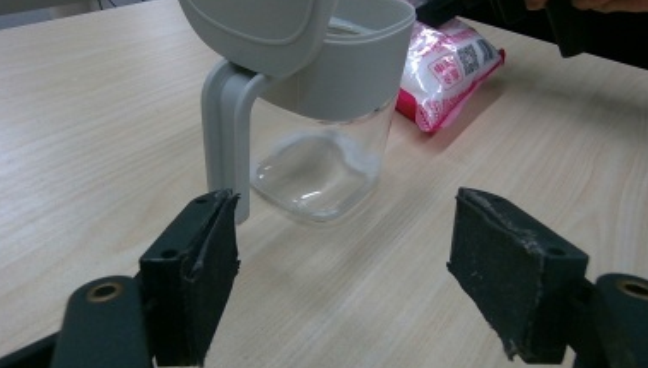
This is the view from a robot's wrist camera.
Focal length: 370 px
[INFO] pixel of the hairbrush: Hairbrush not found.
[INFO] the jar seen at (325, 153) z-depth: 26 cm.
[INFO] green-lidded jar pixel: No green-lidded jar visible.
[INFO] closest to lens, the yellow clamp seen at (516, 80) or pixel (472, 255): Yellow clamp not visible.
